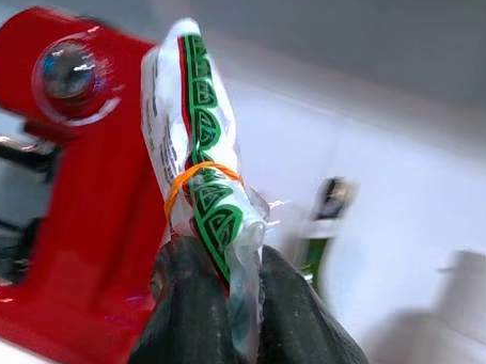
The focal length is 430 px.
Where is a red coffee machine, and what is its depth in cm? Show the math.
Position in the image: (58, 286)
Endpoints: (0, 335), (125, 34)
Span in pixels = √((125 − 0)² + (335 − 34)²) = 326 px
True span ≈ 27.2 cm
Depth = focal length × true span / span in pixels = 430 × 27.2 / 326 = 35.9 cm
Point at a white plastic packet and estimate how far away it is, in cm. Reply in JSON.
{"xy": [188, 121], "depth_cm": 12.1}
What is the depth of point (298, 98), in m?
0.544
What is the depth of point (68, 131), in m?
0.365
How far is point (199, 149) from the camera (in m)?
0.112
